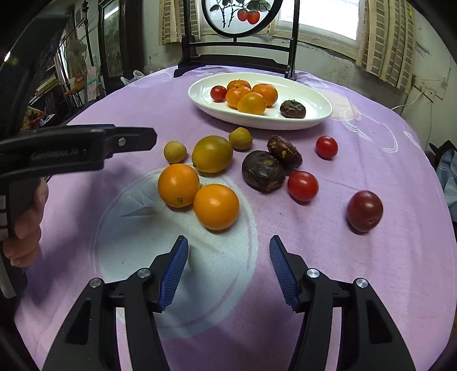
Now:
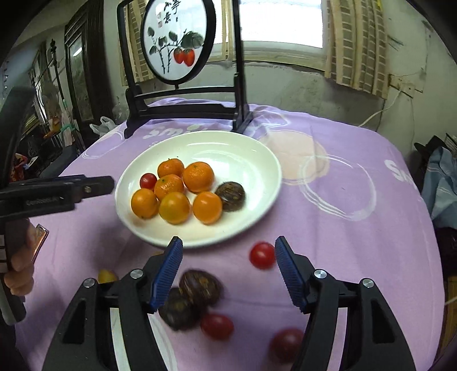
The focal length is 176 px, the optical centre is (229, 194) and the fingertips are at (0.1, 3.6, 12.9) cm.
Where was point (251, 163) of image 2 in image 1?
[304, 100]
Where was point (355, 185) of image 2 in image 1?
[381, 133]
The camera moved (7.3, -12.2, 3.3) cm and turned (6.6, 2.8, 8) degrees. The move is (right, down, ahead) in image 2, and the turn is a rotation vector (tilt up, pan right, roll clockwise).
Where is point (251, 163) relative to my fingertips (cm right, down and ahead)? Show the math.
In image 1: (304, 100)
Lens distortion: too large to triangulate
Depth ≈ 29.0 cm
Right of the camera = (x - centre x) × depth / focal length = (251 - 229) × 29.0 / 176 = 3.6 cm
Down from the camera = (y - centre y) × depth / focal length = (163 - 194) × 29.0 / 176 = -5.1 cm
Offset = (right, down, depth) - fingertips = (3.6, -5.1, 29.0) - (0.1, 3.6, 12.9) = (3.5, -8.7, 16.1) cm
Would closing now pinch that exact spot? no
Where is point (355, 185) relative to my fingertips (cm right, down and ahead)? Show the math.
In image 1: (381, 133)
Lens distortion: too large to triangulate
Depth ≈ 24.1 cm
Right of the camera ≈ 21.3 cm
Down from the camera ≈ -1.6 cm
Offset = (right, down, depth) - fingertips = (21.3, -1.6, 24.1) - (0.1, 3.6, 12.9) = (21.2, -5.2, 11.2) cm
Would closing now pinch that exact spot? no
